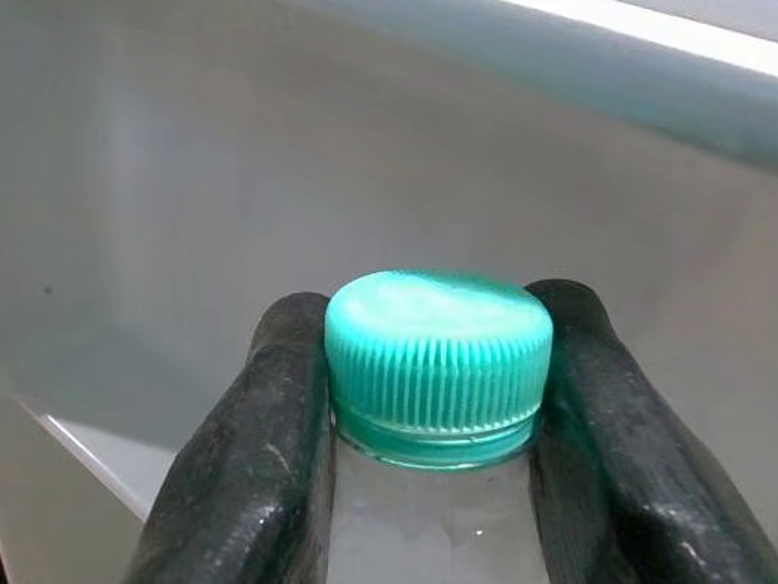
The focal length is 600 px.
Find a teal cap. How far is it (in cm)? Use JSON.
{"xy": [438, 354], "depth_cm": 6.8}
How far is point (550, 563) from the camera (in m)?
0.08
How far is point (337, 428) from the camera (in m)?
0.08
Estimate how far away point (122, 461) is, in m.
0.27
